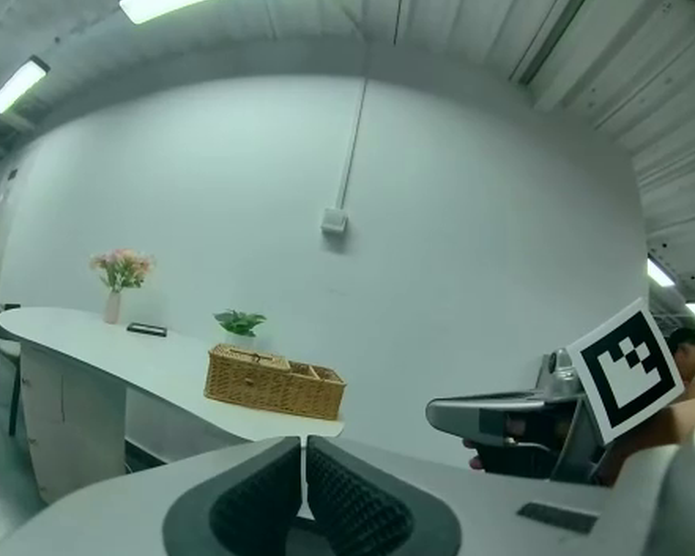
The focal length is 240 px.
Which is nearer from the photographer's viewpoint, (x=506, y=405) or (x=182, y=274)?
(x=506, y=405)

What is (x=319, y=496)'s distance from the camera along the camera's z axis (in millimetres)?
77

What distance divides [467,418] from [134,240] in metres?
1.036

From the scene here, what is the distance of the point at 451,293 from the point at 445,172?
1.225ft

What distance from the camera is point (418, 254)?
0.652 meters

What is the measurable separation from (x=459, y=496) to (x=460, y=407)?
12.1 cm

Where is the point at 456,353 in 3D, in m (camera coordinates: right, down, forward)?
(0.291, 0.189, 0.593)

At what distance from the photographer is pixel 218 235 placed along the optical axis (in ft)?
2.175

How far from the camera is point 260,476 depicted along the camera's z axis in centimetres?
6.2

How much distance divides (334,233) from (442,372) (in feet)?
1.534

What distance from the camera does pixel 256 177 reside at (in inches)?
27.65

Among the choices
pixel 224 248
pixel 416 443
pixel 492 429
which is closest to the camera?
pixel 492 429

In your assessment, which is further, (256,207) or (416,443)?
(256,207)

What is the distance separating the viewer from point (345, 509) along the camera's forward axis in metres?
0.062

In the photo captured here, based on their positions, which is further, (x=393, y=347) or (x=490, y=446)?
(x=393, y=347)

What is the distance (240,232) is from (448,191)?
62.3 centimetres

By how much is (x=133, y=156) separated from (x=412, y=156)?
3.694ft

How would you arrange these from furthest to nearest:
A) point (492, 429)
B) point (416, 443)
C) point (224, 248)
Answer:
point (224, 248), point (416, 443), point (492, 429)

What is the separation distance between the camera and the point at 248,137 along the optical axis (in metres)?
0.743

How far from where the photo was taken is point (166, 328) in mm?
595

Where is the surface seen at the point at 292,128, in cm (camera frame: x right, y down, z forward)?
(-16.7, -51.1, 74.6)

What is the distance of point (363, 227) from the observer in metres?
0.668

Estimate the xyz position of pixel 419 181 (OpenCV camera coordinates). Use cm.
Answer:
(21.7, -28.6, 70.4)
